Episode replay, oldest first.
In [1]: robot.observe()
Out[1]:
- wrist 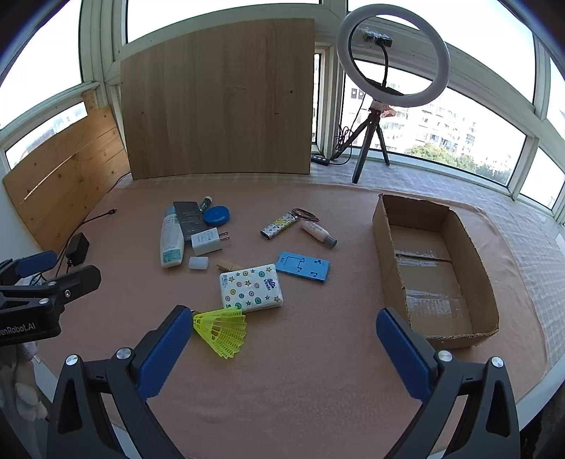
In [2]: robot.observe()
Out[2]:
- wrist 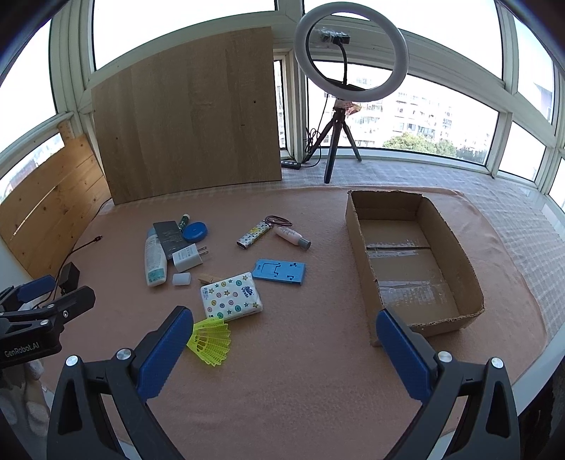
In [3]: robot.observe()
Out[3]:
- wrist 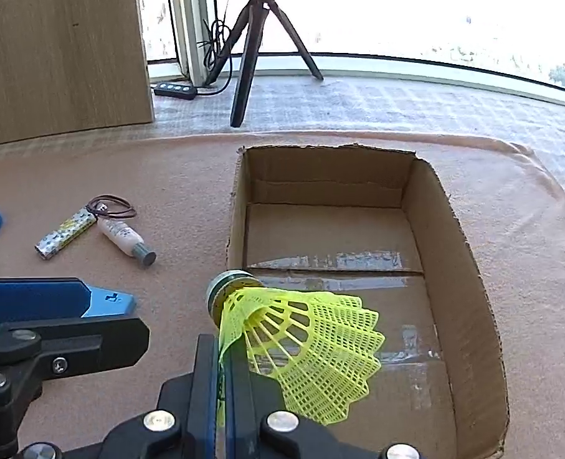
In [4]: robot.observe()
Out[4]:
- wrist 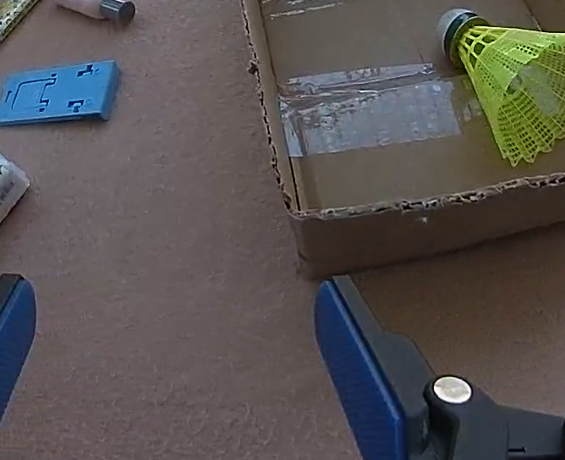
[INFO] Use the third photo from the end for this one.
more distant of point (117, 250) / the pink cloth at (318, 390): point (117, 250)
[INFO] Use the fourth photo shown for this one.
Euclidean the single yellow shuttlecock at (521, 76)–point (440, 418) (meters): 0.16
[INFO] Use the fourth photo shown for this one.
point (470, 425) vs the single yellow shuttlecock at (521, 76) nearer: point (470, 425)
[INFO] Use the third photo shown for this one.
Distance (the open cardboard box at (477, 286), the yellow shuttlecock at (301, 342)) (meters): 0.16
